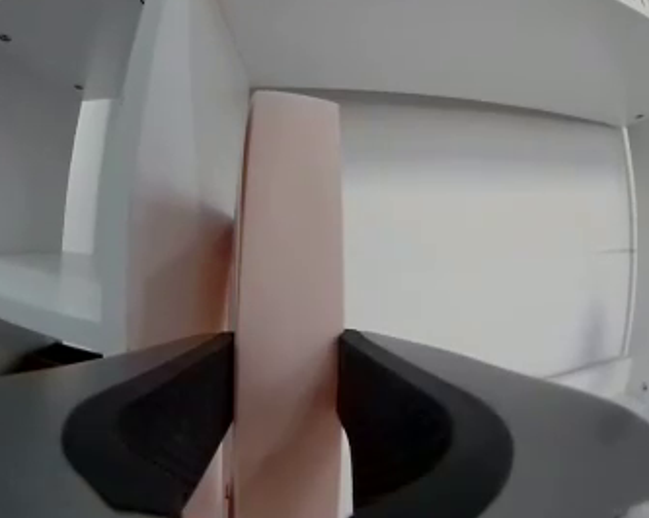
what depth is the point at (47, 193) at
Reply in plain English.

The range from the camera to the point at (47, 193) is 290 millimetres.

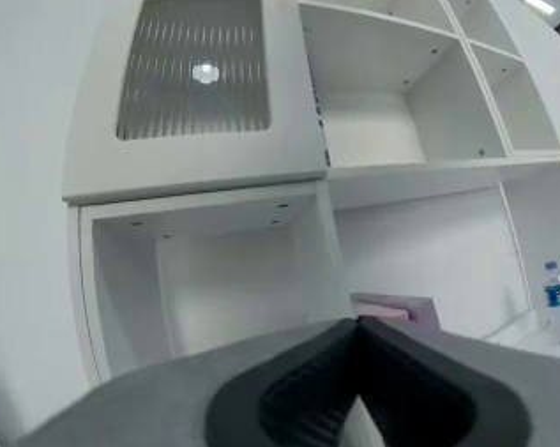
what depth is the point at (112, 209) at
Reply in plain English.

The range from the camera to the point at (112, 209) is 282 millimetres.

